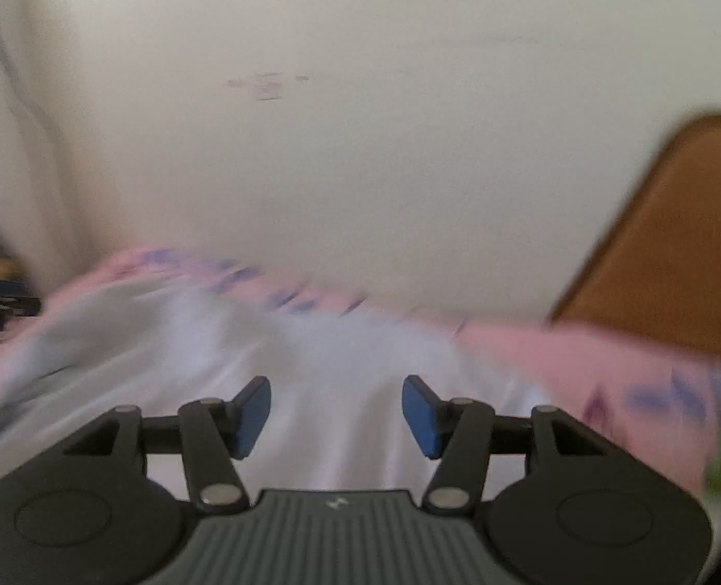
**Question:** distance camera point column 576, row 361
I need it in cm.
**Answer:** Somewhere near 22.9 cm.

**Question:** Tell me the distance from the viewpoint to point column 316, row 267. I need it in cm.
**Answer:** I'd estimate 30.7 cm.

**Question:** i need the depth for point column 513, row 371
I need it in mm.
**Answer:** It's about 259 mm away.

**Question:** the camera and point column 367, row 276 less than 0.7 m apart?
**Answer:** Yes.

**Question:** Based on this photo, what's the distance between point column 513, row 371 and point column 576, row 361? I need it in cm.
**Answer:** About 4.9 cm.

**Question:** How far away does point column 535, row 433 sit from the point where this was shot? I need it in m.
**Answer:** Point column 535, row 433 sits about 0.077 m away.

